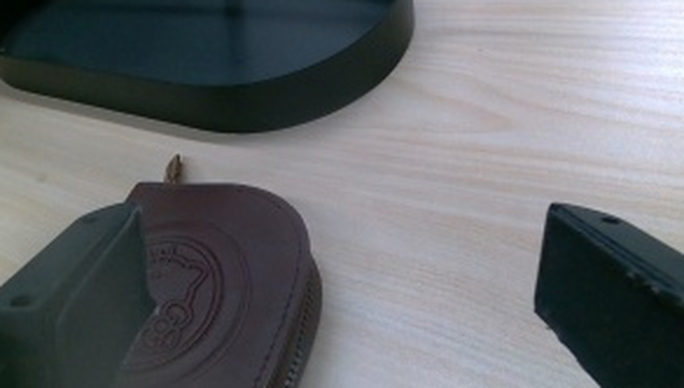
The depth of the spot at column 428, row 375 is 6.2 in.
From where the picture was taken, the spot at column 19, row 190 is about 9.4 in away.
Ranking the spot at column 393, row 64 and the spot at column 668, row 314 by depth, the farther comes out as the spot at column 393, row 64.
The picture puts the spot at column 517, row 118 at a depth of 8.6 in.
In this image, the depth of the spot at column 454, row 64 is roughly 9.7 in.
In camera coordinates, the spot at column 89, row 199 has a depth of 8.9 in.
